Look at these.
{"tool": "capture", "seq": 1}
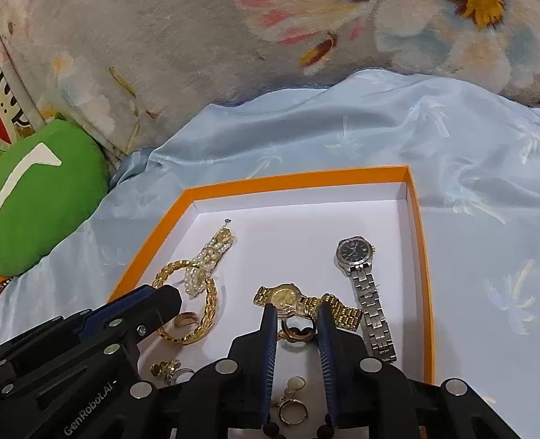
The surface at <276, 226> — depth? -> about 0.231 meters
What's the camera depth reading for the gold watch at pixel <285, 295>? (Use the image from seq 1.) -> about 0.168 meters
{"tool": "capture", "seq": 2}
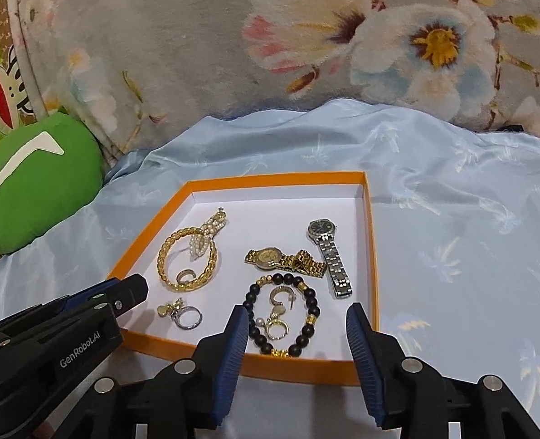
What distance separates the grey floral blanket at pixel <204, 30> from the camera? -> about 0.335 meters
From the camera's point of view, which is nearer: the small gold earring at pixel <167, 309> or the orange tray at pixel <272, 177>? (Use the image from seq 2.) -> the small gold earring
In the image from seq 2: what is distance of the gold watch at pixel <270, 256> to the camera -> about 0.228 meters
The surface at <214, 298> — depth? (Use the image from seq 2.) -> about 0.211 meters
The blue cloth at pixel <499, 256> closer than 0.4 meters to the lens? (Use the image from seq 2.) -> yes
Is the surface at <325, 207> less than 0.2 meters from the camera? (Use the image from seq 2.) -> no
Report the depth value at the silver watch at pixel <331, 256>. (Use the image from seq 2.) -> about 0.213 meters
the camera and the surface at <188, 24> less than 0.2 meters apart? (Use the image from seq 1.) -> no
